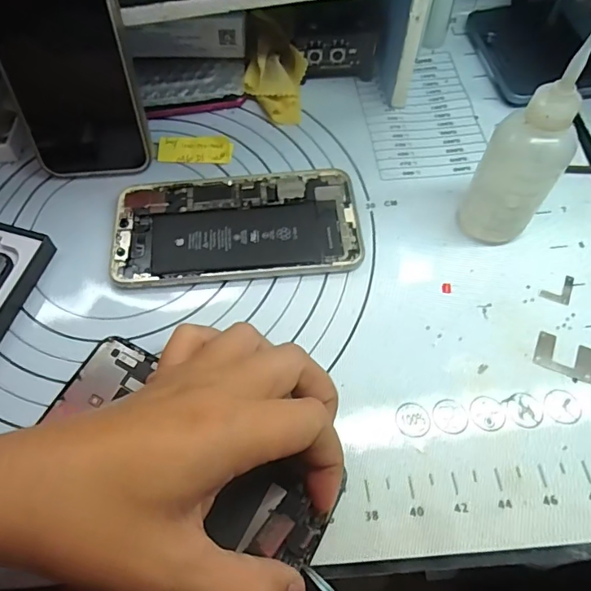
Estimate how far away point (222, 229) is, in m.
0.292
